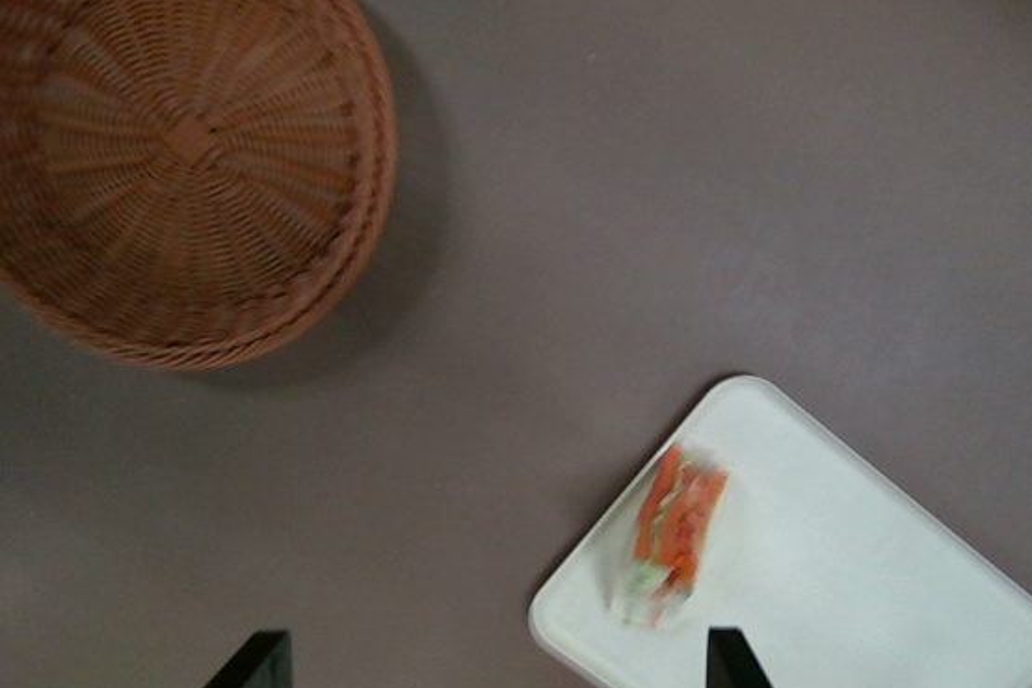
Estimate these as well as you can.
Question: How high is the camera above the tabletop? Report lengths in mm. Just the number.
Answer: 515

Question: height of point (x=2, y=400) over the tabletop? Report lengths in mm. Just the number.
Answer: 0

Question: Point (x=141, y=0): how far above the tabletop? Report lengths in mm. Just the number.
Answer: 15

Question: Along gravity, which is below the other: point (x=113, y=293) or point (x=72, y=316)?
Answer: point (x=113, y=293)

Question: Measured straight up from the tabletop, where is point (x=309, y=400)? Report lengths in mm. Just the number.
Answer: 0

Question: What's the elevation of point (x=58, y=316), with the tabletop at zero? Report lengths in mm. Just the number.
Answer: 53

